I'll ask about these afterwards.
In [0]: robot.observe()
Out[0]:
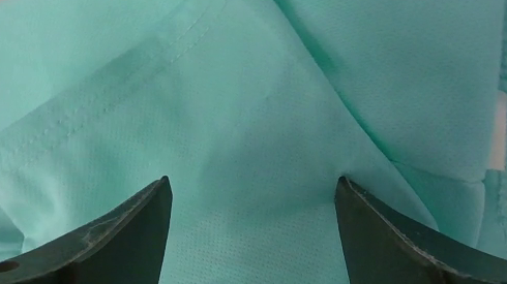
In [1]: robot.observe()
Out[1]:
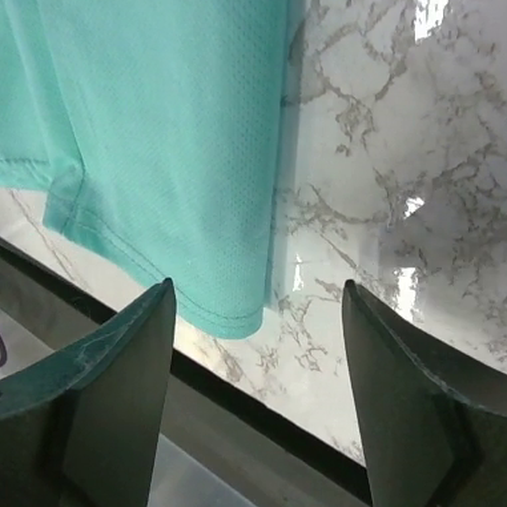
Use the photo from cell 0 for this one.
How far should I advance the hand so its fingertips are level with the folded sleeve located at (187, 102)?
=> 3.9 centimeters.
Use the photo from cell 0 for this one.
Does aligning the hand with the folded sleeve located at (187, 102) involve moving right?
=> No.
